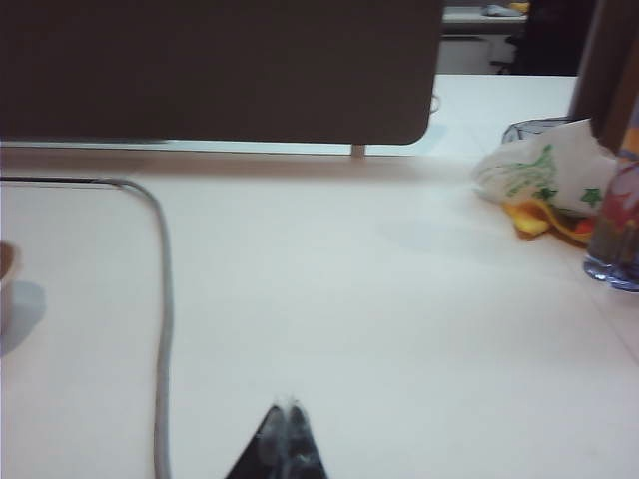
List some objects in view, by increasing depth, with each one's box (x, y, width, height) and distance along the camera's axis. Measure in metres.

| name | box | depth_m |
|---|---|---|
| grey cable | [0, 176, 174, 303] | 0.255 |
| white plastic bag | [471, 120, 145, 97] | 0.458 |
| dark desk divider panel | [0, 0, 442, 144] | 0.622 |

